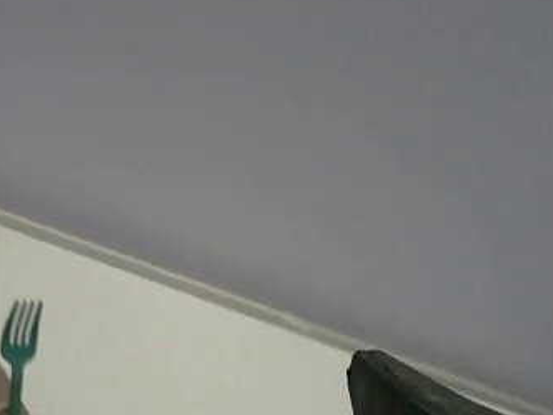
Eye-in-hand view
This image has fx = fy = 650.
Operator: Gripper needs to line up with the teal fork at (x=15, y=377). Right or left?
Robot: left
Operator: After the gripper moves 200 millimetres in its pointing direction, are the fingertips short of the point level with the teal fork at (x=15, y=377)? True or false?
Robot: False
